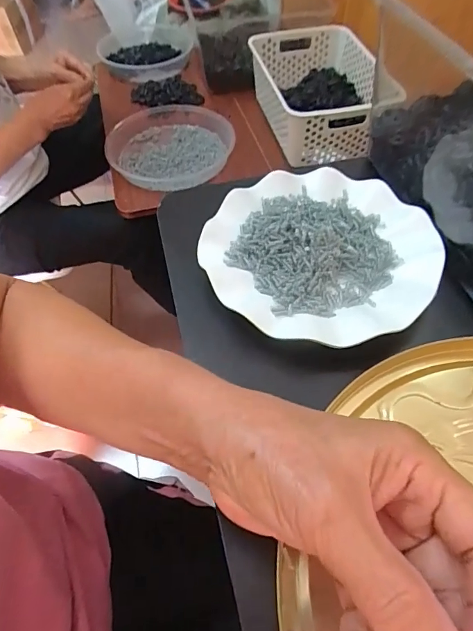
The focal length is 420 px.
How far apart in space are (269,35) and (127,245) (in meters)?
0.520

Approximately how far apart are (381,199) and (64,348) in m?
0.286

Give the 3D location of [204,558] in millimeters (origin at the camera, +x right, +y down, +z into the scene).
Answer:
(-31, 237, 408)

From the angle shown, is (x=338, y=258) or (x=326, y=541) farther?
(x=338, y=258)

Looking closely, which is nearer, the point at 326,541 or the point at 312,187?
the point at 326,541

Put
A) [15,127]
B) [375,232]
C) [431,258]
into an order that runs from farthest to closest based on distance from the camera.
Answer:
1. [15,127]
2. [375,232]
3. [431,258]

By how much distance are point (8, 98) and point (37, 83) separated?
0.216ft

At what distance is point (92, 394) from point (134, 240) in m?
0.627

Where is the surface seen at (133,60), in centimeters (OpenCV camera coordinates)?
(-26.5, -65.7, 108.1)

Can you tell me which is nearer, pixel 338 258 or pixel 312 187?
pixel 338 258

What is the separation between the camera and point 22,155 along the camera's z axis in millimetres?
831

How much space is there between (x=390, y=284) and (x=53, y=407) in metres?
0.257

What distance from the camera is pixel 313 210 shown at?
1.203 ft

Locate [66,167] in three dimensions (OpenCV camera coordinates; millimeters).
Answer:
(-428, -373, 1059)

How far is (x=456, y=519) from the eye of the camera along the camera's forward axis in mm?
147

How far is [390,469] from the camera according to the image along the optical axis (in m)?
0.155

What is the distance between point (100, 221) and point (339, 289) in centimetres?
62.4

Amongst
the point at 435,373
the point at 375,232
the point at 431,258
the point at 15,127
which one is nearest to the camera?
the point at 435,373

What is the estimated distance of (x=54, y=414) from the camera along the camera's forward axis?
0.850 ft

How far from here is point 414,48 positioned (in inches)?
14.55

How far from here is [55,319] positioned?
0.275 meters

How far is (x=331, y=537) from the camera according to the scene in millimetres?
137

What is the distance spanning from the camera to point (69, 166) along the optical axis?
1062mm
